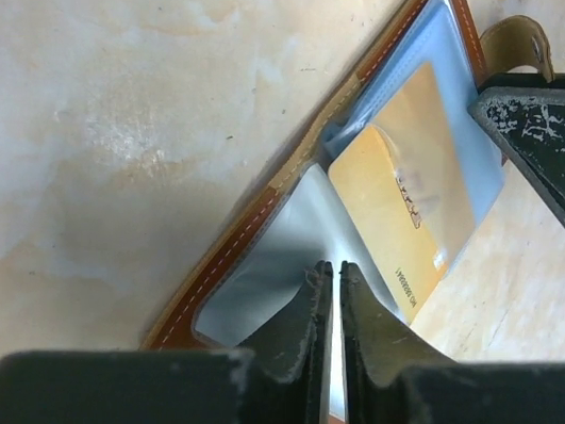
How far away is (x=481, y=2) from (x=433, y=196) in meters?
0.080

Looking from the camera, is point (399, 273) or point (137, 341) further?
point (399, 273)

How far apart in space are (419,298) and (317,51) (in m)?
0.102

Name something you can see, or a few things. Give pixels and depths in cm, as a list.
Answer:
- tan credit card [388, 225]: 15.4 cm

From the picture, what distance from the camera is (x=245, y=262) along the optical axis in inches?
5.20

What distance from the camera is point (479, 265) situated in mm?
235

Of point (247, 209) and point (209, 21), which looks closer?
point (209, 21)

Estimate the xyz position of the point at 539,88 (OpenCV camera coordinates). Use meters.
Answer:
(0.088, -0.042, 0.148)

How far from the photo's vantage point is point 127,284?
0.376ft

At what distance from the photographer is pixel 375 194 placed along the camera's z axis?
0.146 metres

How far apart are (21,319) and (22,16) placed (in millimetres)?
60

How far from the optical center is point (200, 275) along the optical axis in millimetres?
126

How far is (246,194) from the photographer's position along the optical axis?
12.9 cm

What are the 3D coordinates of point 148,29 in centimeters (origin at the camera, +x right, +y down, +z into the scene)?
(-2.8, -3.9, 10.2)

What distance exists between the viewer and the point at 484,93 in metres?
0.157

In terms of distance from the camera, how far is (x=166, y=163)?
4.42 inches

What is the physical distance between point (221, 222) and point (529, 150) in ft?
0.365
